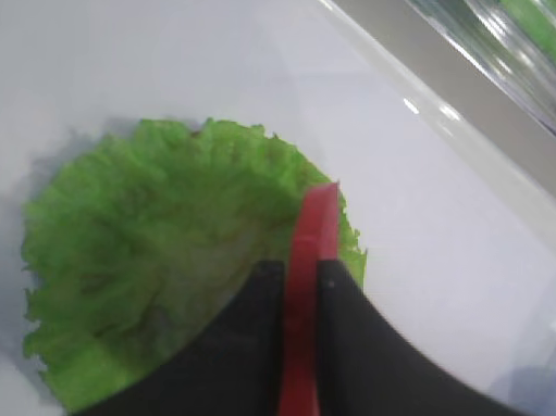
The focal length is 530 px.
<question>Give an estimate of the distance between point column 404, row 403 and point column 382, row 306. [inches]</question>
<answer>6.8</answer>
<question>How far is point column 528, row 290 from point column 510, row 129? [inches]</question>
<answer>3.1</answer>
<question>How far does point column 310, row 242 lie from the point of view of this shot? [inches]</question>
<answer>5.0</answer>
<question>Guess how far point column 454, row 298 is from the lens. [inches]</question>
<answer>9.5</answer>
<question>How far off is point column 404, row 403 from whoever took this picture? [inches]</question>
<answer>2.4</answer>
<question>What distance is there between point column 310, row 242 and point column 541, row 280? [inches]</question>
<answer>7.1</answer>
